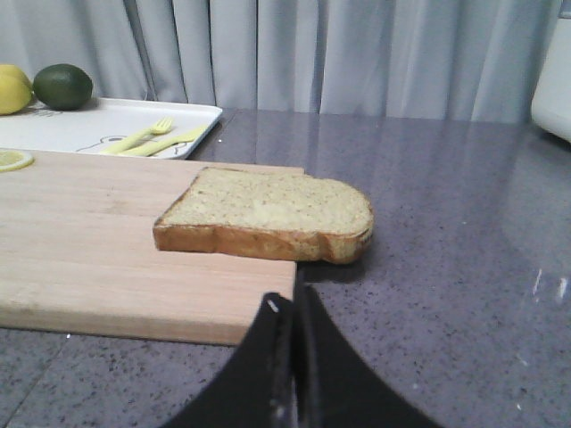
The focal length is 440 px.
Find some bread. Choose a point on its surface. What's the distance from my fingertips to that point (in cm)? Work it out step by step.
Where the fingertips would meet: at (293, 324), depth: about 11.7 cm
Bread: at (280, 216), depth: about 29.6 cm
Ahead = object depth - fingertip depth = 29.6 - 11.7 = 17.9 cm
Right of the fingertips: about -0.4 cm
Down from the fingertips: about -2.4 cm
Distance = sqrt(ahead^2 + right^2 + down^2) = sqrt(17.9^2 + (-0.4)^2 + (-2.4)^2) = 18.1 cm
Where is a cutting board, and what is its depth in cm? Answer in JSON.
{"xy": [84, 269], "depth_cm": 26.1}
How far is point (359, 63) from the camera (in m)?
0.721
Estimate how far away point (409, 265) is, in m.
0.313
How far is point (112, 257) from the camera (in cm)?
27.4
